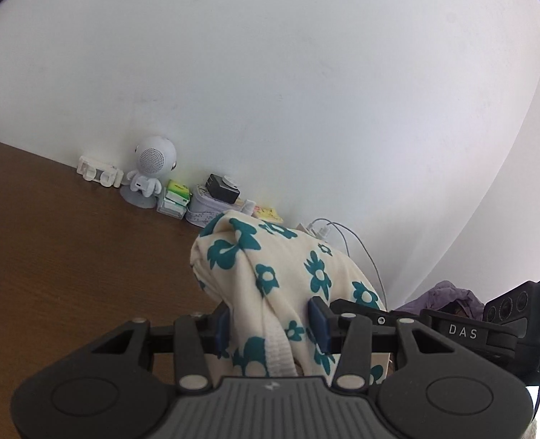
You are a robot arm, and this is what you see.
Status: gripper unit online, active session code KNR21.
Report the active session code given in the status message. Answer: The active session code is KNR21.
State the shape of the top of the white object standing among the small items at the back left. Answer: Rounded, like a ball
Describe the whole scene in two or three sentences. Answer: A black gripper is in front of a crumpled white item with a dark teal pattern, above a brown surface. Several small objects, including a rounded white one and a black one, are lined up along the far edge of the surface. A plain pale wall fills the background, and something purple is partly visible at the right.
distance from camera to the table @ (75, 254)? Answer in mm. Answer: Approx. 242 millimeters
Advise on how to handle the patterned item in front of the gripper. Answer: Grip it gently, because it looks soft and crumpled and could shift or fold when squeezed.
